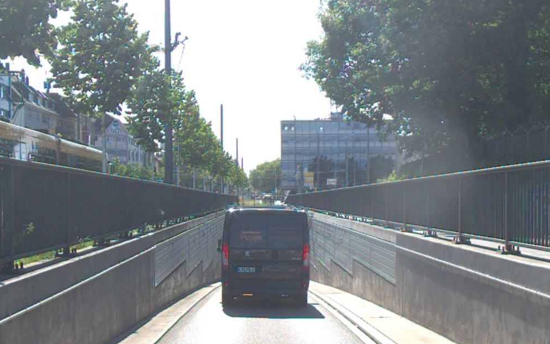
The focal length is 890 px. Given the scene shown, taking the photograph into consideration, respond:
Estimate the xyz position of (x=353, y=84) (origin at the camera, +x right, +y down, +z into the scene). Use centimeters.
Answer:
(520, -555, 5968)

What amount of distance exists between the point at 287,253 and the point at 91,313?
924 centimetres

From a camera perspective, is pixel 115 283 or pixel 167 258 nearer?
pixel 115 283

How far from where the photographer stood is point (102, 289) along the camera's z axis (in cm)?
1152

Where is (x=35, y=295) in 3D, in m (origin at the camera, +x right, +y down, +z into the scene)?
(-2.15, 1.05, 7.97)

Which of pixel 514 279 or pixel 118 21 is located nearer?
pixel 514 279

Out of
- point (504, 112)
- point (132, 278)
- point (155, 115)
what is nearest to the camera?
point (132, 278)

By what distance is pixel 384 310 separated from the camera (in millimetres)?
18439

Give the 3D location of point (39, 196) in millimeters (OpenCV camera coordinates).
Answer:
(-2423, 246, 9165)

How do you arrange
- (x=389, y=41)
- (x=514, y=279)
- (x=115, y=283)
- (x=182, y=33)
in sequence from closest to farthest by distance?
(x=514, y=279)
(x=115, y=283)
(x=182, y=33)
(x=389, y=41)

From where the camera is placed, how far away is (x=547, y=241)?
9.56 m

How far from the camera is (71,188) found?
1072 centimetres

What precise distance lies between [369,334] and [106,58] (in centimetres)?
1084

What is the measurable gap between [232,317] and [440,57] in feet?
104

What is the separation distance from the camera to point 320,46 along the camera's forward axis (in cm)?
5866

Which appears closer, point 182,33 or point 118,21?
point 118,21

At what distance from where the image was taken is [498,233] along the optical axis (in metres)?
11.4

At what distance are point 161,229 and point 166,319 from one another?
3.99 m

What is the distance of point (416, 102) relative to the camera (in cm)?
4758

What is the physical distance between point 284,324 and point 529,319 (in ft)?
23.2

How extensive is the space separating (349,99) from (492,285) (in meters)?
53.5

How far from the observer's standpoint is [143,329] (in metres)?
14.1

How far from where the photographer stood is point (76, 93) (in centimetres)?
2202
